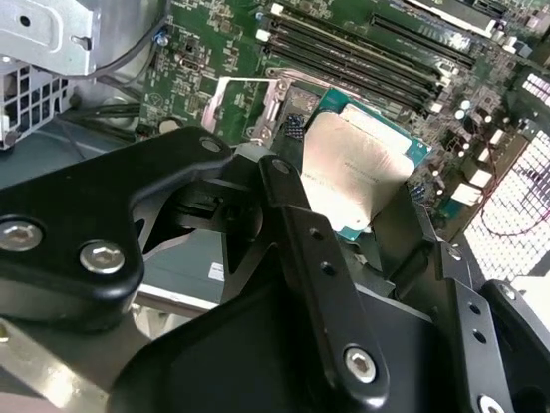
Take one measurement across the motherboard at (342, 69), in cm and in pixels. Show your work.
Physical size ~ 29.8 cm
Endpoints: (151, 69), (518, 69)
Size in pixels = 518 - 151 = 367 px
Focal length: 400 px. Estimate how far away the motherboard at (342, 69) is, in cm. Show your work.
Depth = focal length * physical size / size in pixels = 400 * 29.8 / 367 = 32.5 cm
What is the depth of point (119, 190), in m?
0.08
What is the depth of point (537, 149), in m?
0.30
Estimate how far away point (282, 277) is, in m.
0.08
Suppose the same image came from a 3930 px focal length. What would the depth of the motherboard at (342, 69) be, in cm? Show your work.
Depth = focal length * physical size / size in pixels = 3930 * 29.8 / 367 = 319.1 cm
